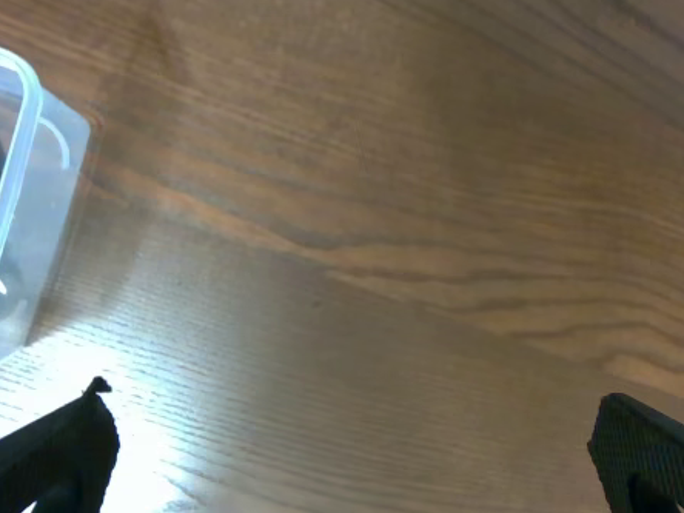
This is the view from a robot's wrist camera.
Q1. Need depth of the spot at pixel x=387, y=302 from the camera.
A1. Approximately 0.354 meters.

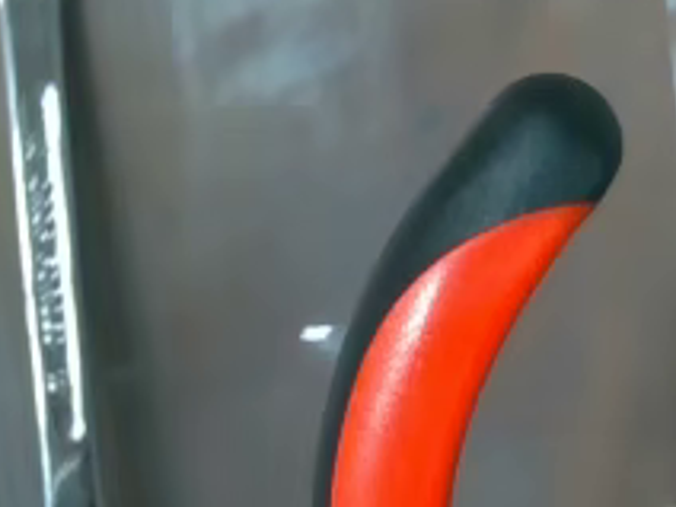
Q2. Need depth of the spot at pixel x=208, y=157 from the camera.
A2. Approximately 0.215 meters.

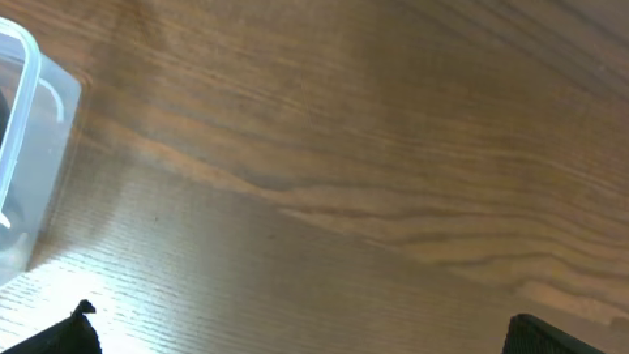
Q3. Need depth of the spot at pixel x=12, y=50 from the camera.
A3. Approximately 0.307 meters.

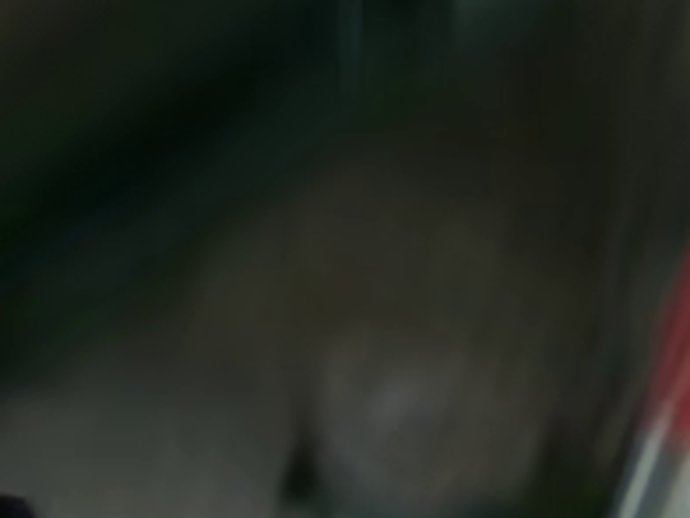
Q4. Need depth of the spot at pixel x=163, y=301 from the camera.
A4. Approximately 0.115 meters.

